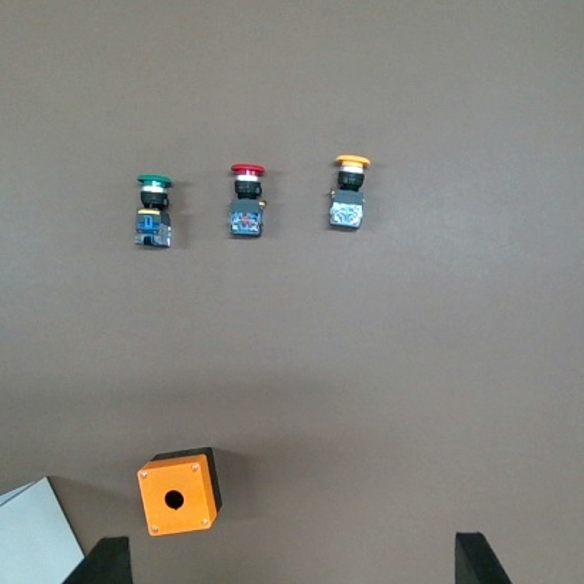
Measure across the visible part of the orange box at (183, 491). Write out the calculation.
True size ~ 8.3 cm
Endpoints: (143, 498), (217, 486)
Size in the image = sqrt((217 - 143)**2 + (498 - 486)**2) = 75 px
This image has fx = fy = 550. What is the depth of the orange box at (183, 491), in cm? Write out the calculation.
Distance = focal length * true size / size in the image = 550 * 8.3 / 75 = 60.9 cm
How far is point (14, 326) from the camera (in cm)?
66.5
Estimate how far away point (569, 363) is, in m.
0.66
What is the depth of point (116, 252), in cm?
65.3
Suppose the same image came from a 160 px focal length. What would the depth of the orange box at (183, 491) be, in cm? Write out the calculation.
Distance = focal length * true size / size in the image = 160 * 8.3 / 75 = 17.7 cm
